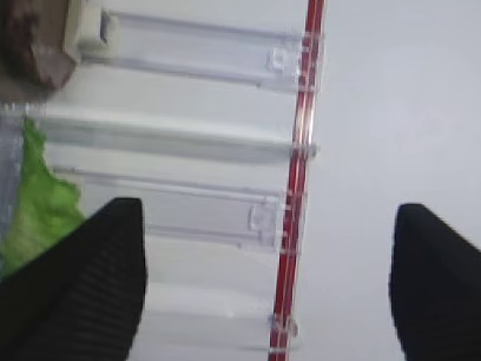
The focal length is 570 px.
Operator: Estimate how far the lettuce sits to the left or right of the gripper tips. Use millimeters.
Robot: 104 millimetres to the left
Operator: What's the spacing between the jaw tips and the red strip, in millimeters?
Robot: around 246 millimetres
